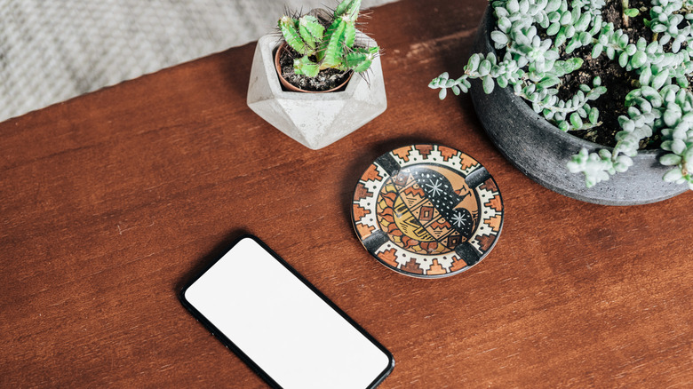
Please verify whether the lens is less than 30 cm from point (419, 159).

No.

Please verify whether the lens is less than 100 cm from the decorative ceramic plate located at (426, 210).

Yes.

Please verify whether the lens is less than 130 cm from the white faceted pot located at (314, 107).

Yes.

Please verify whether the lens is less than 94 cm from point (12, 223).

Yes.

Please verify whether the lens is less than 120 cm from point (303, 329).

Yes.

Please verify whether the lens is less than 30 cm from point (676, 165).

No.

